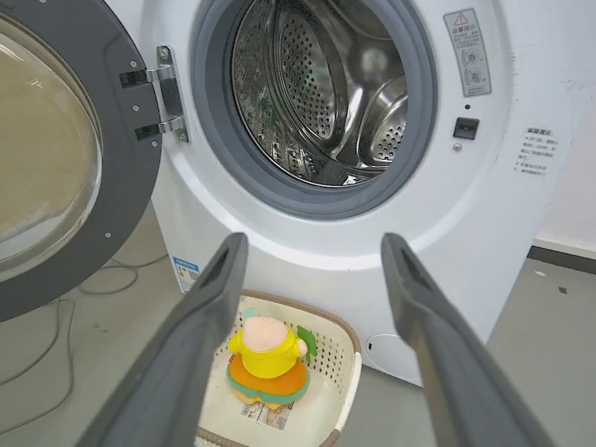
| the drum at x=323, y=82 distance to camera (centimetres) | 77.8 |
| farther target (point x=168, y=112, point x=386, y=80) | point x=386, y=80 |
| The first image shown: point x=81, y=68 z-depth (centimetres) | 40.0 |
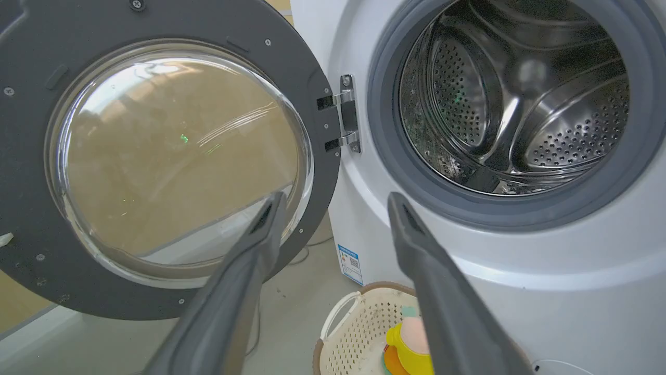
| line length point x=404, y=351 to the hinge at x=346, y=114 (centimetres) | 42.2 |
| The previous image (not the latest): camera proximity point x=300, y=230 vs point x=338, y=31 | point x=300, y=230 |
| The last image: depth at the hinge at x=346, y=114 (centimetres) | 44.6 |
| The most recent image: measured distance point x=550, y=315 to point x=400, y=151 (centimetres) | 32.2 |
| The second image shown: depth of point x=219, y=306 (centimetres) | 6.2 |
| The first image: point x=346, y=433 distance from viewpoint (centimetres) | 54.0 |
